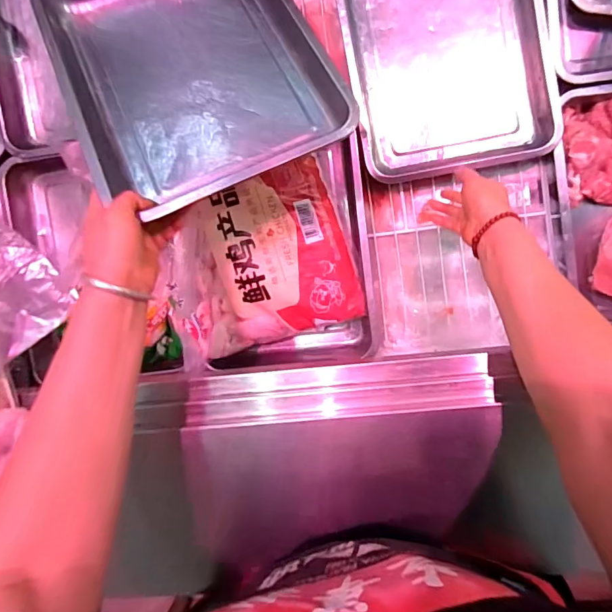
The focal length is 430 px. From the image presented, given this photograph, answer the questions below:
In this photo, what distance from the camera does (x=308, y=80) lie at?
0.502m

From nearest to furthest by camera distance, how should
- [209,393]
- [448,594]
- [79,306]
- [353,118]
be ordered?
[448,594]
[79,306]
[353,118]
[209,393]

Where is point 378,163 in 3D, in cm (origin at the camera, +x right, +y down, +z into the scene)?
(11.5, -22.6, 63.1)

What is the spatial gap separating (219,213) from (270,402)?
28.0cm

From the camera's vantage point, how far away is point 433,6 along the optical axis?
1.929 ft

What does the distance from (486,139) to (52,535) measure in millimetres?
680

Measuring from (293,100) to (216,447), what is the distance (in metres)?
0.407

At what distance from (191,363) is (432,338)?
0.381 m

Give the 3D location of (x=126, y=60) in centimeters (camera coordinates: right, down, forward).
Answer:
(-23.1, -32.0, 52.6)

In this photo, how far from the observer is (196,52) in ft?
1.741

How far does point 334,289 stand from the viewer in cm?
64.1

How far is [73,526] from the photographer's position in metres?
0.355

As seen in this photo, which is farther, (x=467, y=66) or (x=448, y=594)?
(x=467, y=66)

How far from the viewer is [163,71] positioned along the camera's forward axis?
0.527 meters

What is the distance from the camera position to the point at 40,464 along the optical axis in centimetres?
35.5

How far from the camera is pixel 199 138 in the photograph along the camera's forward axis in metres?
0.505

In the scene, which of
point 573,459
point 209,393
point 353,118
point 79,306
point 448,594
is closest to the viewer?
point 448,594

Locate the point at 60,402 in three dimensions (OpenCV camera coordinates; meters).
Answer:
(-0.191, 0.070, 0.374)

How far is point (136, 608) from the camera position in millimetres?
585

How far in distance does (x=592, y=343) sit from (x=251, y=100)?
1.489ft

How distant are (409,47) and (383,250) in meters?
0.328

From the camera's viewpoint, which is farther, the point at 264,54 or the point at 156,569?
the point at 156,569

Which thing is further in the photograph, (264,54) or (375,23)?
(375,23)
